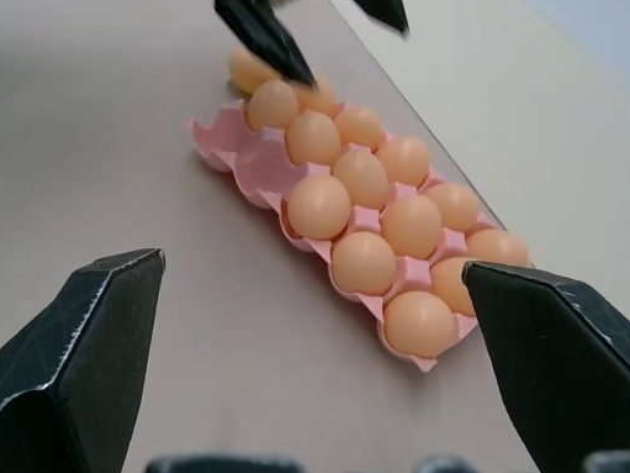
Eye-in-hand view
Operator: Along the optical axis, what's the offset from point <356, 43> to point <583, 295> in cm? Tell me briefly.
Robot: -46.0 cm.
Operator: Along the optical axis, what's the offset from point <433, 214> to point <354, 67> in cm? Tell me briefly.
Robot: 18.6 cm.
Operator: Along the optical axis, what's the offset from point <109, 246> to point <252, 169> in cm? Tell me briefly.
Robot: 5.1 cm.
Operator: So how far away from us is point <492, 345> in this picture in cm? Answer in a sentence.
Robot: I'd estimate 9.5 cm.
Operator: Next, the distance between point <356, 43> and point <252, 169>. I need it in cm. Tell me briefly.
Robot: approx 27.5 cm
